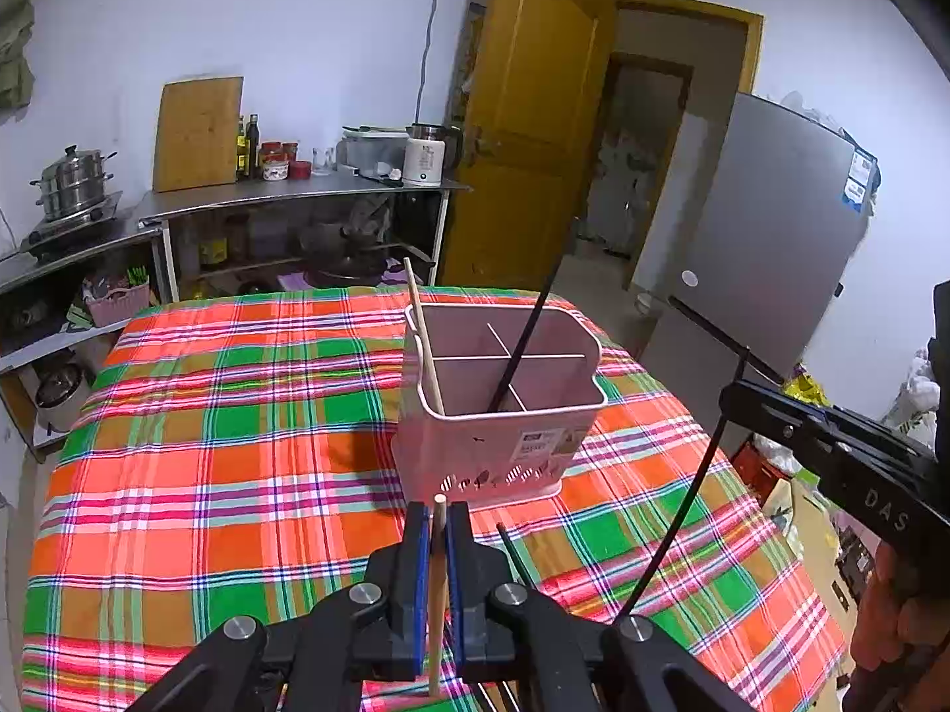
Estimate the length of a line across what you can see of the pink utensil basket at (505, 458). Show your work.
Actual size ~ 17.2 cm
Edges: (494, 506), (506, 305)
Size in pixels = sqrt((506 - 494)**2 + (506 - 305)**2) = 201 px
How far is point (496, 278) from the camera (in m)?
1.978
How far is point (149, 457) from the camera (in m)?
0.305
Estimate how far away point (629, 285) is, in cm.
299.0
